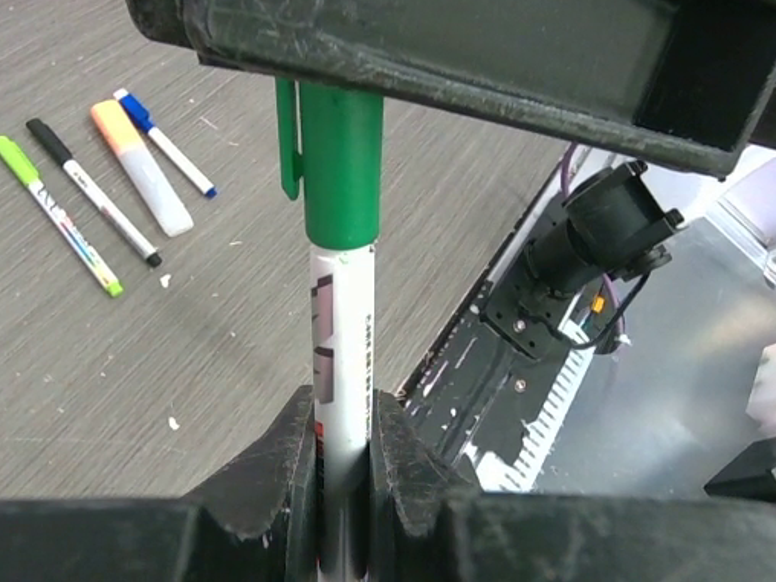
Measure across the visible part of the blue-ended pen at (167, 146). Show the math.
True size ≈ 11.1 cm
Endpoints: (117, 90), (211, 196)
Apparent size = √((211 - 117)² + (196 - 90)²) = 142 px
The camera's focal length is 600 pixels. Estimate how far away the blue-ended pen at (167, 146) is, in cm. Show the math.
Distance from the camera = focal length · true size / apparent size = 600 · 11.1 / 142 = 46.9 cm
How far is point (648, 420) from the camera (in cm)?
57.2
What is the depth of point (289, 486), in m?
0.085
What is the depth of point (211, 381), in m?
0.426
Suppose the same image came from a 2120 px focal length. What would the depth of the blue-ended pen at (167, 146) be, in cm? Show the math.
Distance from the camera = focal length · true size / apparent size = 2120 · 11.1 / 142 = 165.7 cm
